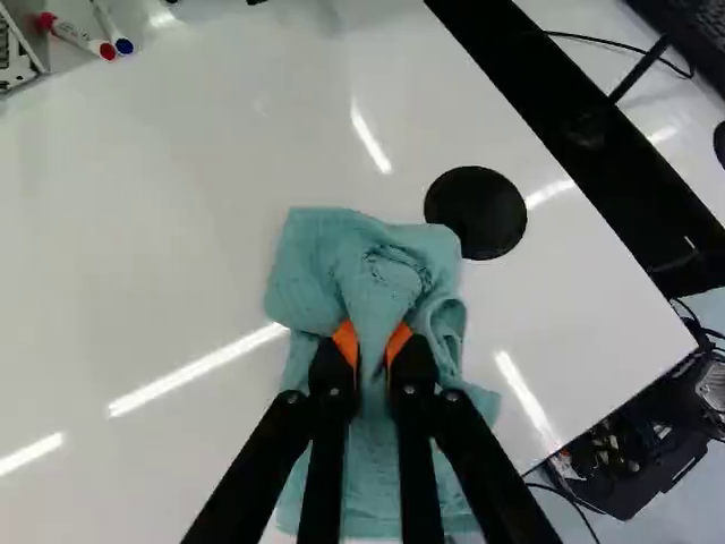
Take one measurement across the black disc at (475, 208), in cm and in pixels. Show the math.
True span ≈ 8.9 cm
Endpoints: (442, 175), (514, 246)
Apparent span = sqrt((514 - 442)^2 + (246 - 175)^2) = 101 px
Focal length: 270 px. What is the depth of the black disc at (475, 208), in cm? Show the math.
Depth = focal length * true span / apparent span = 270 * 8.9 / 101 = 23.8 cm
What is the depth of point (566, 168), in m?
0.275
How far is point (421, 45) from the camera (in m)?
0.283
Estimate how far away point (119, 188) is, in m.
0.238
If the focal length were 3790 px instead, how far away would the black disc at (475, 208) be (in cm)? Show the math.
Depth = focal length * true span / apparent span = 3790 * 8.9 / 101 = 334.0 cm
